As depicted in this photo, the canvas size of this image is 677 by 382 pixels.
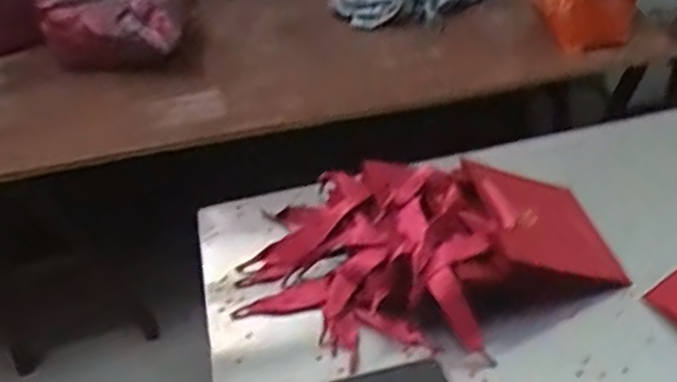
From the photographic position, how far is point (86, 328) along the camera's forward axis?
173.1 centimetres

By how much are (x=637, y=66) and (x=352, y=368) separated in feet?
4.19

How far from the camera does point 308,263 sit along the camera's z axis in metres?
0.61

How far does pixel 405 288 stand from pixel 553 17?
3.313 ft

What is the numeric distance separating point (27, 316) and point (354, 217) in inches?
54.55

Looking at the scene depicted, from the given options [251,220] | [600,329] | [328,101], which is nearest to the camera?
[600,329]

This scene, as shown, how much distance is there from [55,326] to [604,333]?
153.3cm

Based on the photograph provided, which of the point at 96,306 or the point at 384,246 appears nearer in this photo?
the point at 384,246

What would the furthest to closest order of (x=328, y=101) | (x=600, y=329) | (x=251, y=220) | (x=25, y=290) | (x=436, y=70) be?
(x=25, y=290) > (x=328, y=101) > (x=436, y=70) > (x=251, y=220) > (x=600, y=329)

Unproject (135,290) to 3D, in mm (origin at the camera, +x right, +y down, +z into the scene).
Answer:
(-478, 245, 1657)

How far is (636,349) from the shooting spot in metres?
0.50

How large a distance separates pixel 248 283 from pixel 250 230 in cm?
9.5

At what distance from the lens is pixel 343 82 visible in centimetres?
151.0

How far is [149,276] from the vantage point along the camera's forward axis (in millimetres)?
1640

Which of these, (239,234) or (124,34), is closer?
(239,234)

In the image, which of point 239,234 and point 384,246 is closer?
point 384,246

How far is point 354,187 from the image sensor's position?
0.62 m

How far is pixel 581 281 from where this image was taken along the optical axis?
532 millimetres

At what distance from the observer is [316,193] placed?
2.244ft

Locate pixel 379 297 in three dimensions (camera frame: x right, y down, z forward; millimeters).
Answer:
(34, 89, 537)

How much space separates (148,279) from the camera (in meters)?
1.64

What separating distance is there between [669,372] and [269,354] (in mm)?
327

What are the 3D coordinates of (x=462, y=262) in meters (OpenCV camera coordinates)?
(0.100, 0.058, 0.522)
